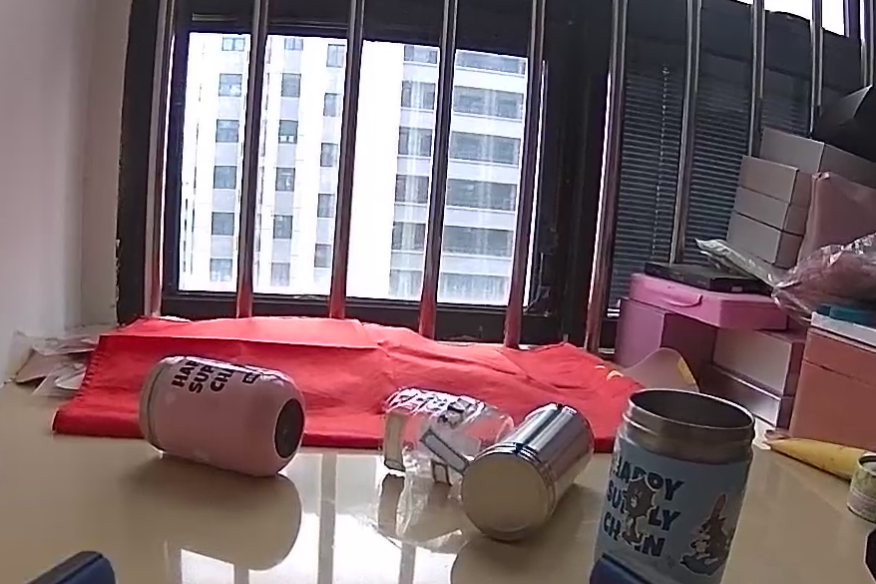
If this photo were cropped to just its left half, would most of the light blue printed cup survive the crop? no
If I flick the light blue printed cup sideways toward whichever left-or-right border of the image is farthest, does it go right or left? left
